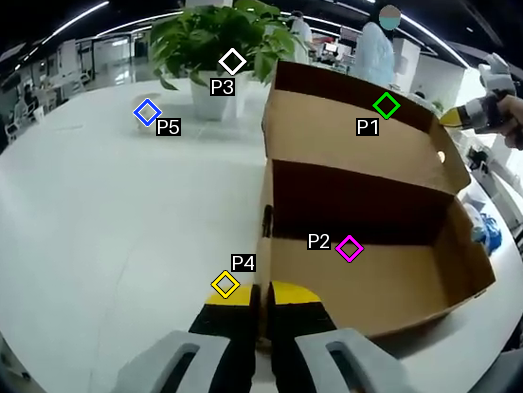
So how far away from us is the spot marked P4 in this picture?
184 mm

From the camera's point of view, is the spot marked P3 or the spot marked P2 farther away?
The spot marked P3

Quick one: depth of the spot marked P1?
248 mm

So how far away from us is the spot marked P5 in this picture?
352 mm

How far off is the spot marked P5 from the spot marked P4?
378 mm

